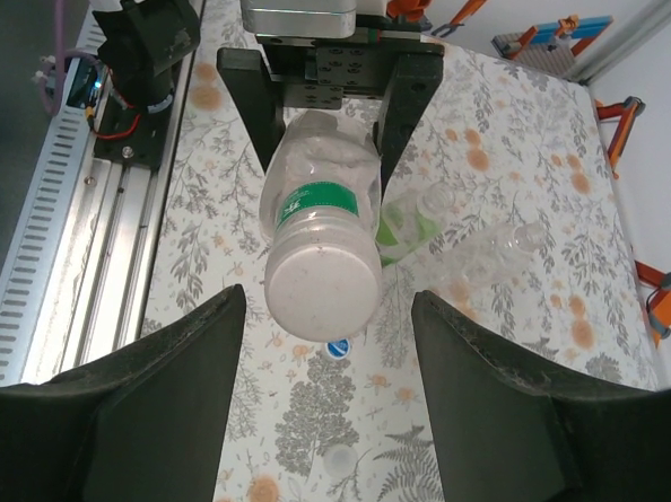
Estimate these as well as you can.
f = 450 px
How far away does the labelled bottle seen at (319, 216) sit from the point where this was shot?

15.6 centimetres.

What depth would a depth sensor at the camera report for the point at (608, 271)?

69.1 centimetres.

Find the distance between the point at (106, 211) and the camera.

47.1 centimetres.

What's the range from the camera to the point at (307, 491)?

44.3 centimetres.

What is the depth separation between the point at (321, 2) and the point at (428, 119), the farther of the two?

52.4 centimetres.

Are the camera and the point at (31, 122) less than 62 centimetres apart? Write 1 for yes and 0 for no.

1

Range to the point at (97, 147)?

48.2 centimetres.

